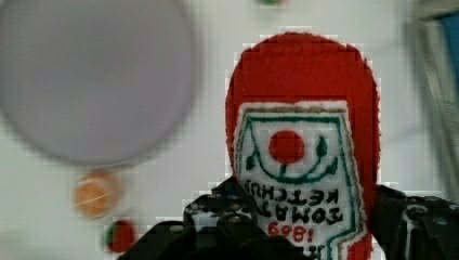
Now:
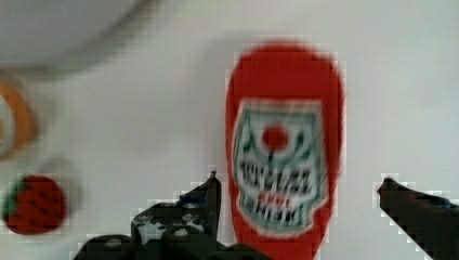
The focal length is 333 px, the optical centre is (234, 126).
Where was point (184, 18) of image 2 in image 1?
[205, 16]
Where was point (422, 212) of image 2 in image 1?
on the gripper
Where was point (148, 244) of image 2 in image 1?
on the gripper
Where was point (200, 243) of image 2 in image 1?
on the gripper
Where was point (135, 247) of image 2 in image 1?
on the gripper
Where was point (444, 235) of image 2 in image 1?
on the gripper
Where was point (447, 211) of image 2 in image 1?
on the gripper
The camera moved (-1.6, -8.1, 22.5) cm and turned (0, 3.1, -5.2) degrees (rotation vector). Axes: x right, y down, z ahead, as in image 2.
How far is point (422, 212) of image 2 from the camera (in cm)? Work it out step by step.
Same point in image 1: it moves with the camera, so can't triangulate
Estimated depth ≈ 13.4 cm
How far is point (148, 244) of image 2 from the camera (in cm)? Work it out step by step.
Same point in image 1: it moves with the camera, so can't triangulate
Estimated depth ≈ 10.4 cm
